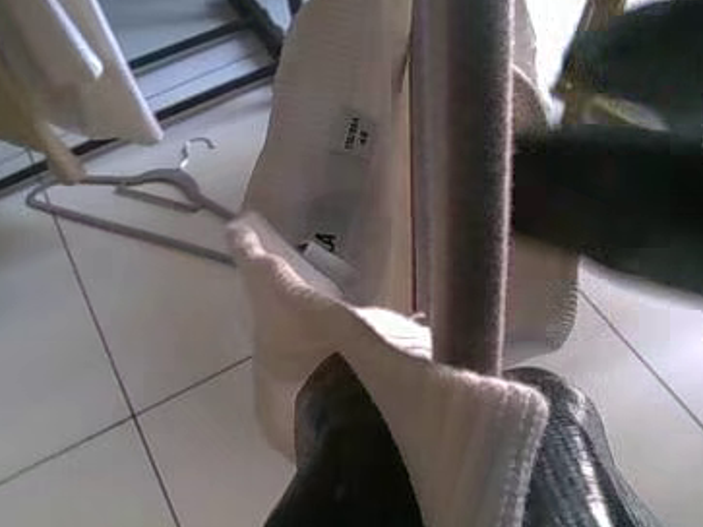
the point at (x=177, y=241) vs the point at (x=614, y=361) nearer ... point at (x=614, y=361)
depth reading for the point at (x=16, y=502) (millimetres) ... 876
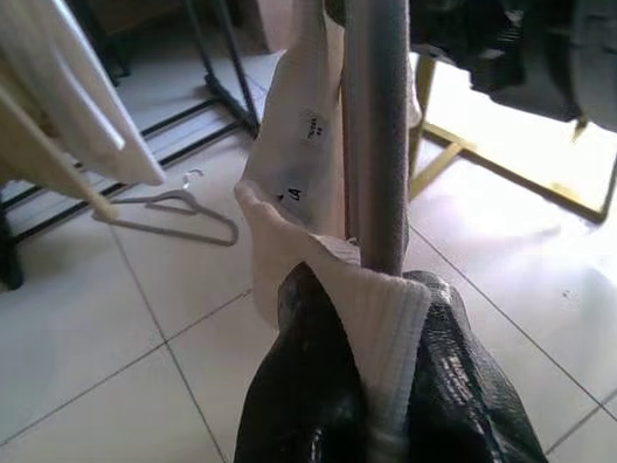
the point at (x=54, y=145) vs the point at (x=473, y=171) nearer ... point at (x=54, y=145)
depth reading for the point at (x=191, y=401) (millimetres) ... 858
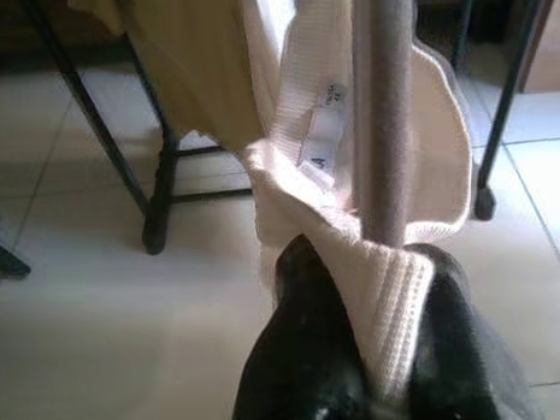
the white garment @ (x=293, y=100) vs the point at (x=410, y=317) nearer ... point at (x=410, y=317)
depth reading for the point at (x=377, y=124) (millimetres) ... 63
